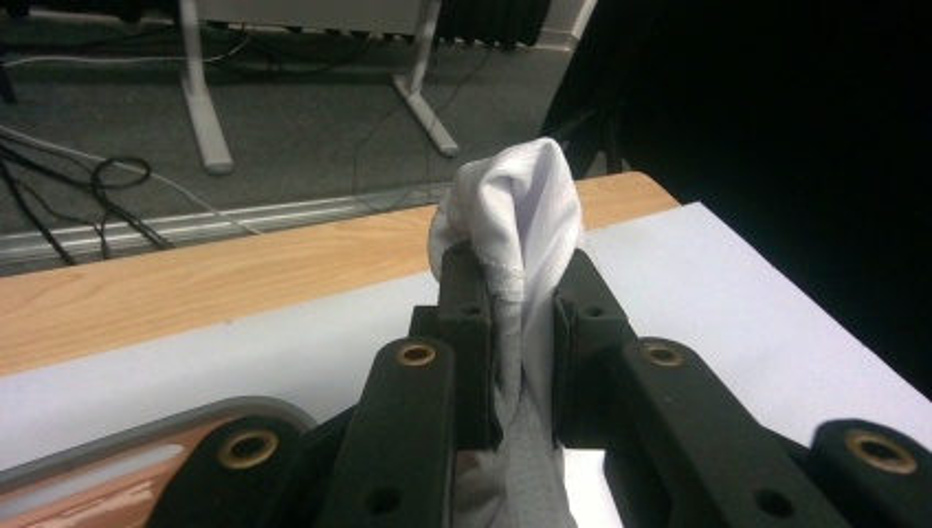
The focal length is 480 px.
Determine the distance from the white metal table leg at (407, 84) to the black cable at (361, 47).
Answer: Around 39.0 cm.
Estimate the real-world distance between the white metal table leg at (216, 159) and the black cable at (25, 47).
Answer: Around 75.0 cm.
